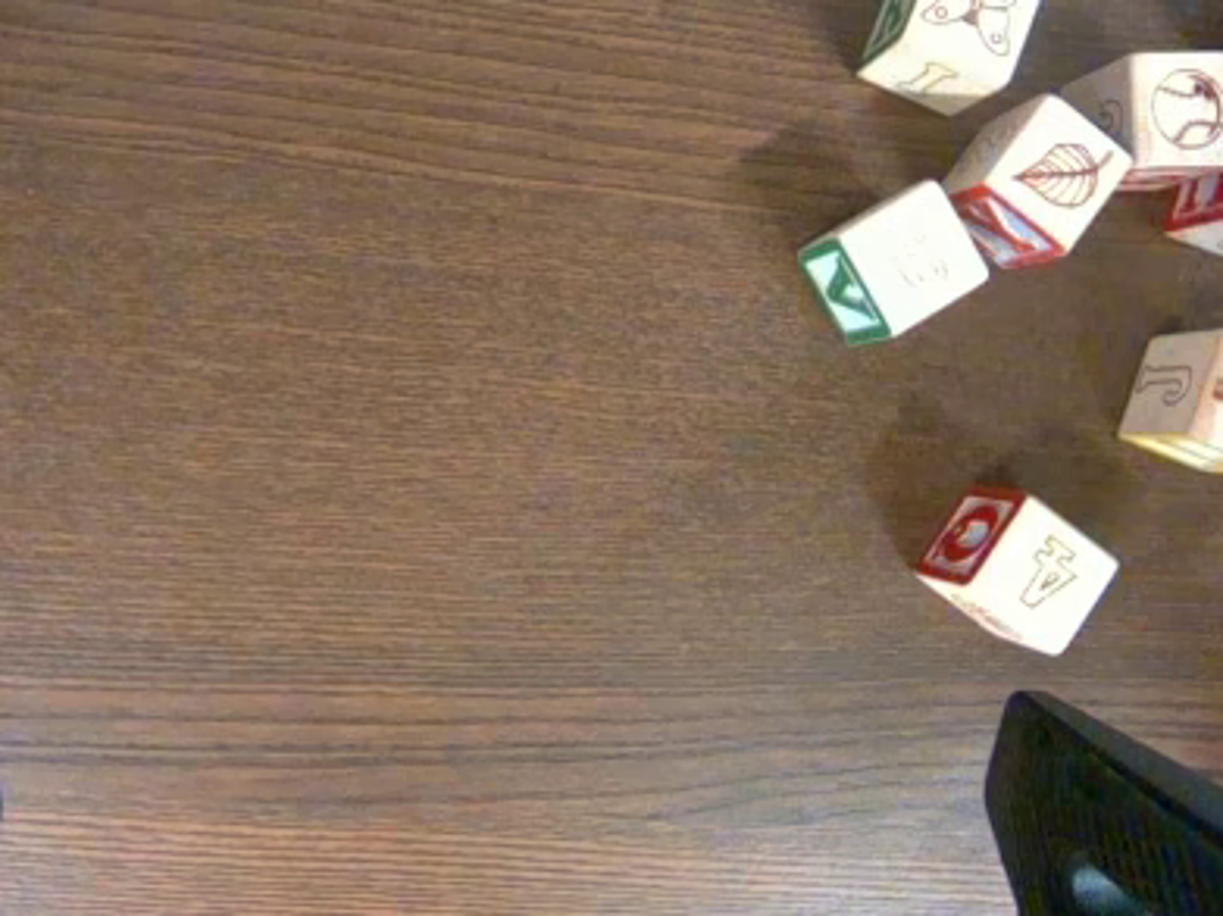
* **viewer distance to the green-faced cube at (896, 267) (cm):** 25.5
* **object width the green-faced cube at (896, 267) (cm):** 3.8
